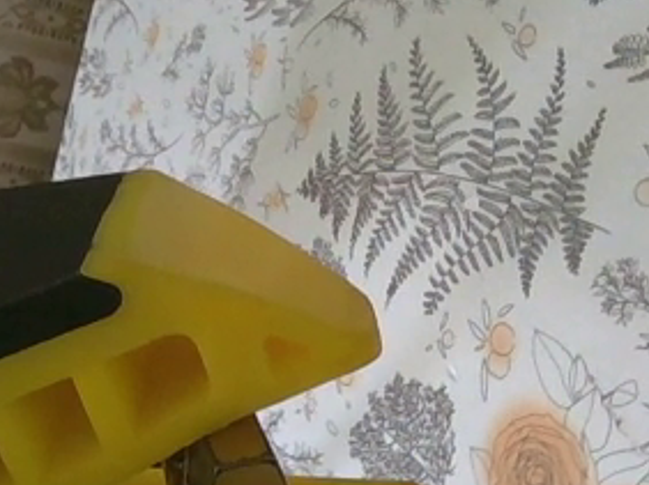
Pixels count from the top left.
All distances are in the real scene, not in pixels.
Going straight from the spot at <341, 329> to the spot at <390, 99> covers 0.25 meters.
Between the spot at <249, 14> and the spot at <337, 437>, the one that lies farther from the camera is the spot at <249, 14>.
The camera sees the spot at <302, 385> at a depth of 0.11 meters.
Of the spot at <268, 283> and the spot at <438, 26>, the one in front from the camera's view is the spot at <268, 283>.
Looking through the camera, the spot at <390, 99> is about 0.35 meters away.
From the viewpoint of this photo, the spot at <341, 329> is 0.11 meters away.
